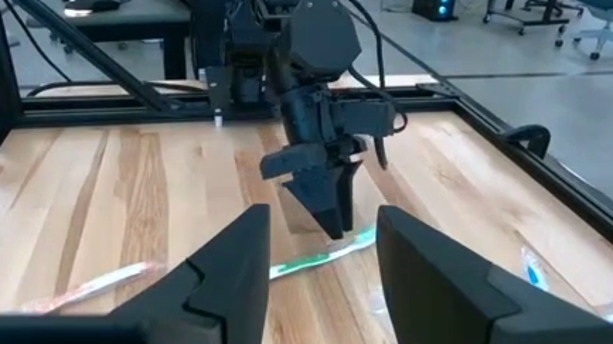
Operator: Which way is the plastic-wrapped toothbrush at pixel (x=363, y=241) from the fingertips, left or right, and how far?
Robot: 7.8 cm right.
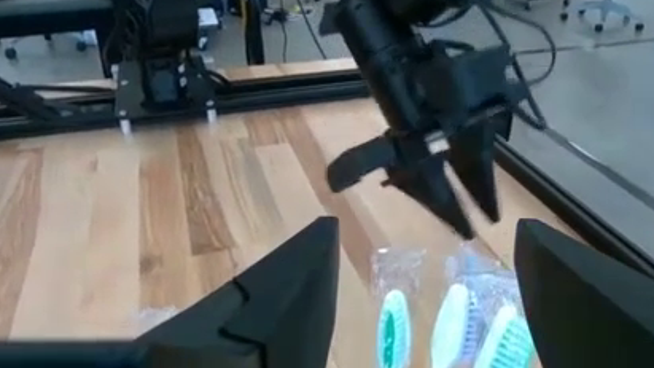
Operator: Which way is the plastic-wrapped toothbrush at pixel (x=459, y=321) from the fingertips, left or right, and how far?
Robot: 2.0 cm right.
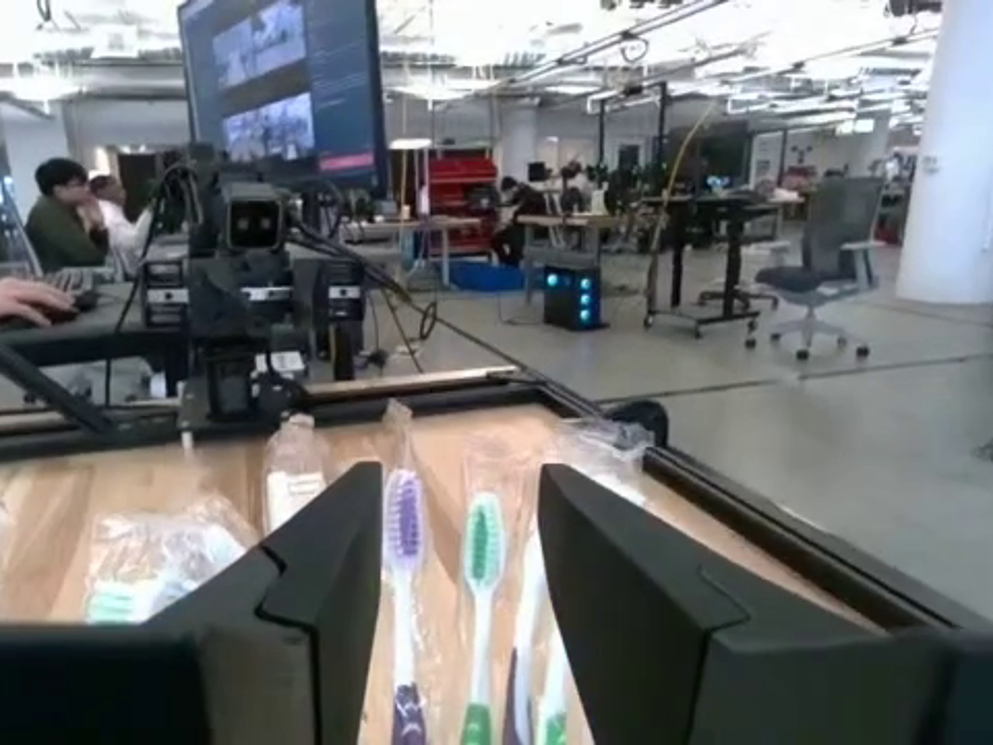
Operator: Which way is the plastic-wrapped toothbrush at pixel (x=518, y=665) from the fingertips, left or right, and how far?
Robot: 2.4 cm right.
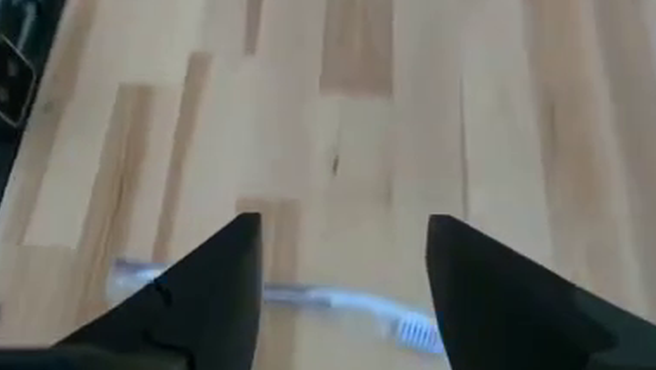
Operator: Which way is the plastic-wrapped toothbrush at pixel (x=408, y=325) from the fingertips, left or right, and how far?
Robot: 4.8 cm right.
